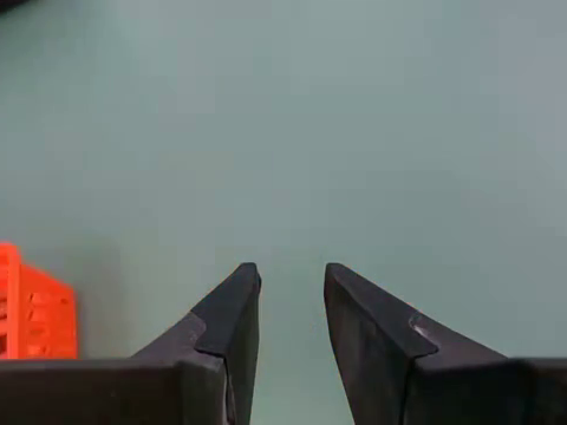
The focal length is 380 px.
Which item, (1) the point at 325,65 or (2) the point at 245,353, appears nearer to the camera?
(2) the point at 245,353

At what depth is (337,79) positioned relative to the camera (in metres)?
0.206

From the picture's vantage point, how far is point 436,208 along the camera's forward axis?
183 mm

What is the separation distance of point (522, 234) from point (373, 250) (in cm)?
6.5

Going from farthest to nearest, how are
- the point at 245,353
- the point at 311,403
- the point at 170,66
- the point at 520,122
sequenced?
the point at 170,66 > the point at 520,122 > the point at 311,403 > the point at 245,353

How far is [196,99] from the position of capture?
8.33 inches

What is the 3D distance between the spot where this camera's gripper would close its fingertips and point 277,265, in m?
0.074

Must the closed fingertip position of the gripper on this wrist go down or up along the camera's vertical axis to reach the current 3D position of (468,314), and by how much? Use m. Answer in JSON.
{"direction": "down", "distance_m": 0.024}

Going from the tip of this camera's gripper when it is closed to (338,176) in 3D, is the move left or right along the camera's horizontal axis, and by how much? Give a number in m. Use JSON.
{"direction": "right", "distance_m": 0.025}

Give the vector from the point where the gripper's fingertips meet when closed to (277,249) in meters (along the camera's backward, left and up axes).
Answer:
(-0.075, 0.006, 0.002)

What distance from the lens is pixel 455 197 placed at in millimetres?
184

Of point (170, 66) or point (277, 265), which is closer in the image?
point (277, 265)

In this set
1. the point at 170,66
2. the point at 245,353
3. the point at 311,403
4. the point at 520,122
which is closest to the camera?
the point at 245,353

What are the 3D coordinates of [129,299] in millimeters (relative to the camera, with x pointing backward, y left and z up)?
(-186, 77, -44)

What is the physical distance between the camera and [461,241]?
0.178 meters

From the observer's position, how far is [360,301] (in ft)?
0.265

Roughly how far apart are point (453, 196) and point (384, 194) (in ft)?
0.101

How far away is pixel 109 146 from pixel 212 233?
81 mm

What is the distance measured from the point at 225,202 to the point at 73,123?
0.107 m

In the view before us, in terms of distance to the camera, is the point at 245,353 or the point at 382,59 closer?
the point at 245,353

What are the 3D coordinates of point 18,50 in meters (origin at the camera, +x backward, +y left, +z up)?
(-0.235, 0.172, 0.106)

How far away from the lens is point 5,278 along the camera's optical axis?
0.523 feet

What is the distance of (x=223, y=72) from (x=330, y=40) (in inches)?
2.41

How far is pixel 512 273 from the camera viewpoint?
0.172m

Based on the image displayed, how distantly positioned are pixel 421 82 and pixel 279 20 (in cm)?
8.7

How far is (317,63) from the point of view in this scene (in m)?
0.210

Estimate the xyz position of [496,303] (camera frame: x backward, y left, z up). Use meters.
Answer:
(-0.170, -0.091, -0.039)
